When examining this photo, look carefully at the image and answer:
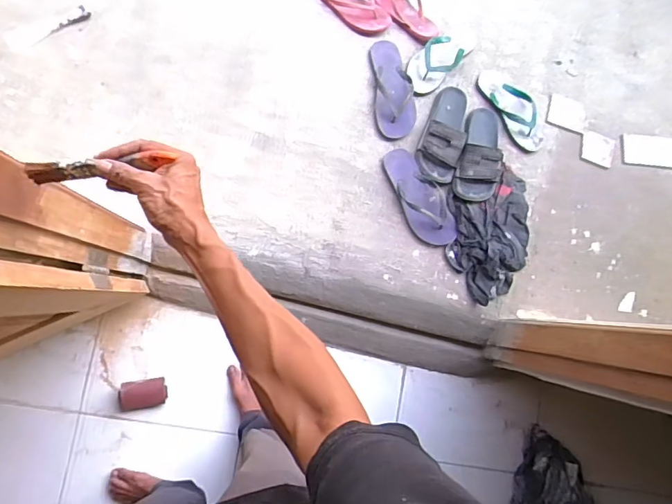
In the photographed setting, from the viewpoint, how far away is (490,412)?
1.308m

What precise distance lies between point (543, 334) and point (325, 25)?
915 mm

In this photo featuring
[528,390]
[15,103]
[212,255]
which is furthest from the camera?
[528,390]

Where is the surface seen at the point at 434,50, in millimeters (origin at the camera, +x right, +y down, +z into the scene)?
(250, -515, 1254)

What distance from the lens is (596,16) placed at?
1.311m

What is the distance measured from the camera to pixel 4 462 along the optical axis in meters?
1.167

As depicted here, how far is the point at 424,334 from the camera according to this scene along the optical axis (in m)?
1.239

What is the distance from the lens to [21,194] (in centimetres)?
55.9

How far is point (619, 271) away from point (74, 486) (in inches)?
56.36

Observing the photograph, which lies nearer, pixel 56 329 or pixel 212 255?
pixel 212 255

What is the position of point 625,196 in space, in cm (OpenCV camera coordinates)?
(73.2, -13.9, 124.4)

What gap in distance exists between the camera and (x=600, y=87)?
4.344 ft

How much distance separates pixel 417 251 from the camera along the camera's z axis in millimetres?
1186

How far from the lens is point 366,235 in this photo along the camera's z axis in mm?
1186

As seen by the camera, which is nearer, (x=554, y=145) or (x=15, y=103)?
(x=15, y=103)

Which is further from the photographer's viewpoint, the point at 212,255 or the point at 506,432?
the point at 506,432

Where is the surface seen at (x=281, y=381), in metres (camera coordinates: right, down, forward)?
(-0.047, 0.111, 0.423)

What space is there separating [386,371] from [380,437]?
39.07 inches

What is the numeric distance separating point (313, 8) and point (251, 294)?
3.421ft

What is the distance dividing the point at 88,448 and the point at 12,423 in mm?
190

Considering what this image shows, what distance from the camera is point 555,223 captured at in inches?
48.85

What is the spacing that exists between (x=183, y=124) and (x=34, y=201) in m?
0.646

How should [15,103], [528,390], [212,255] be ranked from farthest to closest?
[528,390], [15,103], [212,255]
